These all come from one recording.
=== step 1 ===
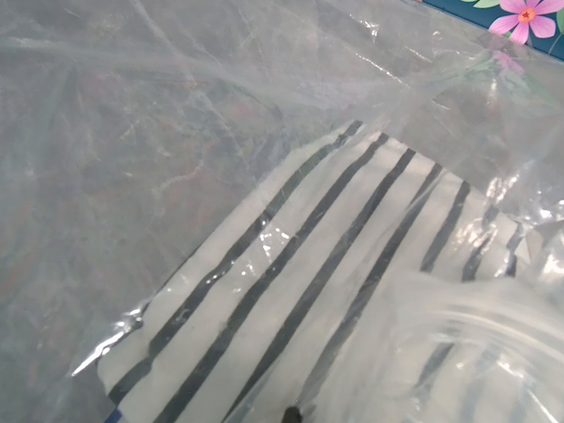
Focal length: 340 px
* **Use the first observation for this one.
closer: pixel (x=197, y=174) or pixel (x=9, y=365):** pixel (x=9, y=365)
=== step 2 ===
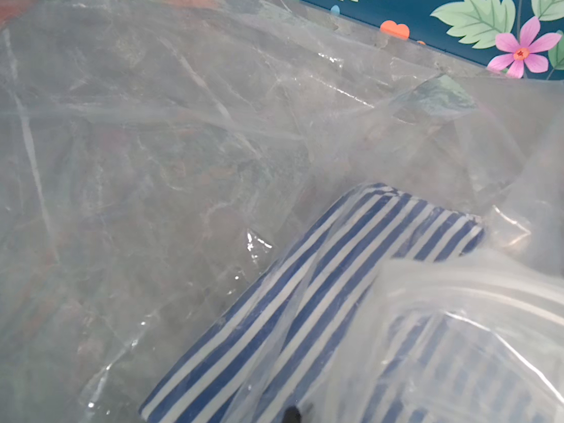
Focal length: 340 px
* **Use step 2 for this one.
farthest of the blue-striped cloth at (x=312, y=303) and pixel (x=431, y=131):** pixel (x=431, y=131)
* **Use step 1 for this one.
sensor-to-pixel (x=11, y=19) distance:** 24.1 centimetres
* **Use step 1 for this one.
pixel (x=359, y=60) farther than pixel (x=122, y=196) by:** 7.0 centimetres
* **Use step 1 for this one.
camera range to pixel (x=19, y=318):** 16.3 centimetres
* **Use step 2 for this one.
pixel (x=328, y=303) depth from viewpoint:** 18.8 centimetres
